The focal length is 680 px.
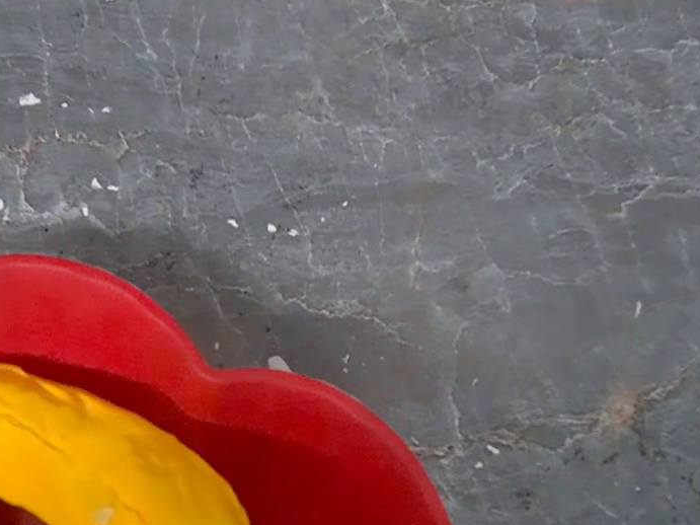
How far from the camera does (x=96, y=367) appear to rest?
16.7 cm

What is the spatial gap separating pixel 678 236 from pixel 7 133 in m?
0.250

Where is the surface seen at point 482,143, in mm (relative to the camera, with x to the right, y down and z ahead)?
(49, -40, 278)

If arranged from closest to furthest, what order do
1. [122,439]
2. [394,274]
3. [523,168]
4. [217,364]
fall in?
1. [122,439]
2. [217,364]
3. [394,274]
4. [523,168]

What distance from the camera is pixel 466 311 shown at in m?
0.246

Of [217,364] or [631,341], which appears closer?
[217,364]

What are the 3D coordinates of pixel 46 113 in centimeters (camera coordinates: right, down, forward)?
(-10.7, -4.7, 24.1)

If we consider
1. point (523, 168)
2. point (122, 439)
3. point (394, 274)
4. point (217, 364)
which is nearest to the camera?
point (122, 439)

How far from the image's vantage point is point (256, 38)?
0.898 feet

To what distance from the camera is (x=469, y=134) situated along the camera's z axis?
0.278m

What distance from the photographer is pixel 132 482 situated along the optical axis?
0.126 meters

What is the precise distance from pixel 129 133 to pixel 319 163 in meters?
0.068

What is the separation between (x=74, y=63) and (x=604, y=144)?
20.4 centimetres

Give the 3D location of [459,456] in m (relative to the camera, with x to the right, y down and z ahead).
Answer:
(0.035, 0.061, 0.223)

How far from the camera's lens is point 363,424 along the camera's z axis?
166mm

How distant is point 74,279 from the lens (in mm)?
164

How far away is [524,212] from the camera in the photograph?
0.269 meters

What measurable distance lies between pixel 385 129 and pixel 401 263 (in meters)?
0.052

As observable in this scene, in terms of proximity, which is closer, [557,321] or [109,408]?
[109,408]

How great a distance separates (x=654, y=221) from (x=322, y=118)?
0.134 m

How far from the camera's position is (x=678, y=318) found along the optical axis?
0.265m

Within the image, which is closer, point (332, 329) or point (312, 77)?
point (332, 329)
